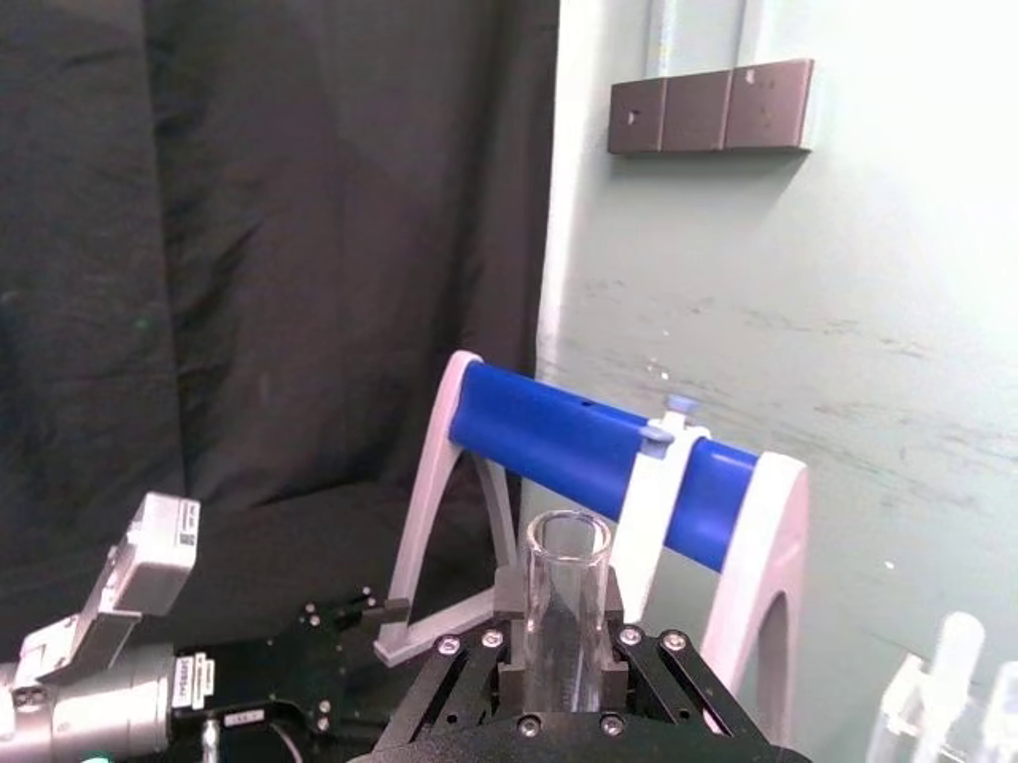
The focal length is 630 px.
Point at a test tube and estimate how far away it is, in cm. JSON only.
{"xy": [567, 541], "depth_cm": 14.1}
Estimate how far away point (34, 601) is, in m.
0.623
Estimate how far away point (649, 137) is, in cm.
78.5
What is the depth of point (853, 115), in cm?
64.2
